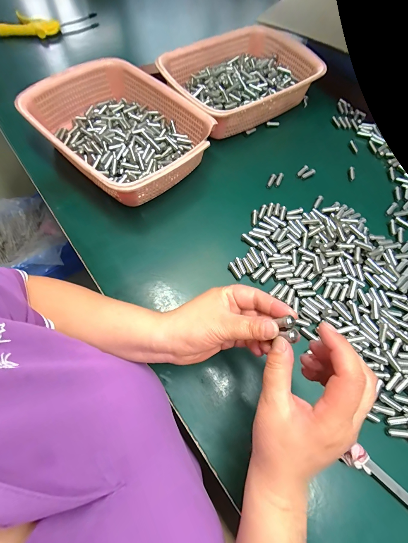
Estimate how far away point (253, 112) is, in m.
0.495
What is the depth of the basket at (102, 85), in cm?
45.1
